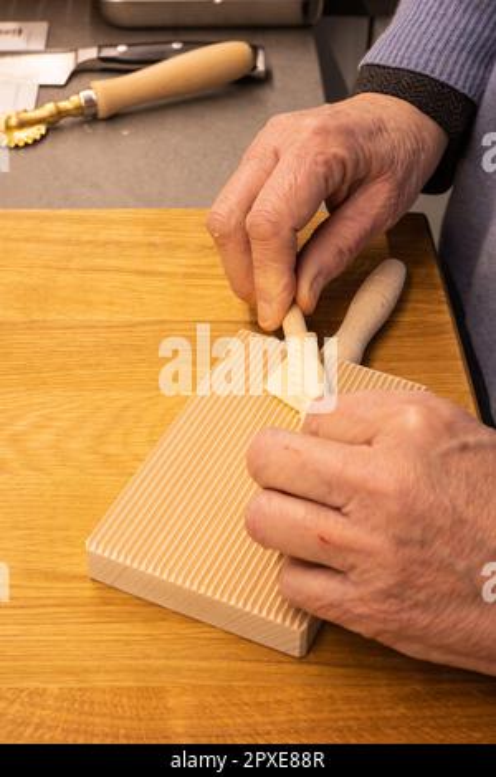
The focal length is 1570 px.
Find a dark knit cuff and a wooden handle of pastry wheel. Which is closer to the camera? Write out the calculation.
Dark knit cuff: at (429, 104), depth ≈ 83.3 cm
Wooden handle of pastry wheel: at (176, 76), depth ≈ 99.8 cm
Depths: 83.3 < 99.8
Answer: dark knit cuff
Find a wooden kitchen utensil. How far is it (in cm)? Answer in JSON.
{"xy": [214, 495], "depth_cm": 69.6}
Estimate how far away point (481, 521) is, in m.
0.64
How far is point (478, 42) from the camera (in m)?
0.84
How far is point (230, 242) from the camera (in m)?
0.77
